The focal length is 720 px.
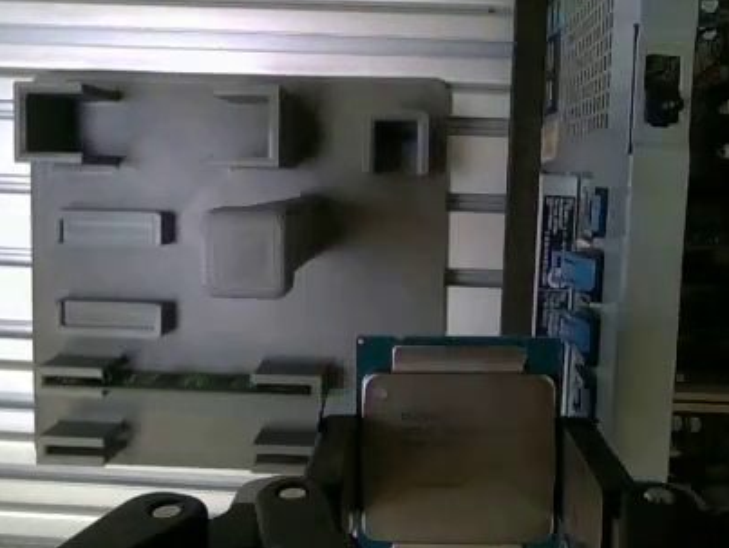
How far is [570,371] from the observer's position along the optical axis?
0.810ft

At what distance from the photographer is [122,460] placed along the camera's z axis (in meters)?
0.40

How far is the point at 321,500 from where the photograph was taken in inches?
4.46

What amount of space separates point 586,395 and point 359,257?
0.548ft

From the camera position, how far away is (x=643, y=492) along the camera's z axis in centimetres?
11.2

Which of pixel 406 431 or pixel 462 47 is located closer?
pixel 406 431

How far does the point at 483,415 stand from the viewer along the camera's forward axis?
0.16m

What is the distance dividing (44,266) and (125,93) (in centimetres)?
10.1

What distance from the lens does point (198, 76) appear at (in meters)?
0.37

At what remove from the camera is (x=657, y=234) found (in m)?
0.20

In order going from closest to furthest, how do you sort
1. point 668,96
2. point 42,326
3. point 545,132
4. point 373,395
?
1. point 373,395
2. point 668,96
3. point 545,132
4. point 42,326

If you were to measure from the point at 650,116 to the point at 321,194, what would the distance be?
205mm

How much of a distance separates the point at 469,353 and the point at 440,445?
2.1 cm

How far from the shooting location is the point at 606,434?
0.21 meters

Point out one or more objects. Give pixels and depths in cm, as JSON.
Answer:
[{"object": "cpu", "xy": [456, 449], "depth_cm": 15.9}]

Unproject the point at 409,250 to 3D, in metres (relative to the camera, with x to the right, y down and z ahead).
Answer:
(0.024, -0.012, 0.369)

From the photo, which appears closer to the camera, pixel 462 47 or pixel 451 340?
pixel 451 340

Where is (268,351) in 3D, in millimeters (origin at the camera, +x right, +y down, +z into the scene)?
(-50, 40, 383)
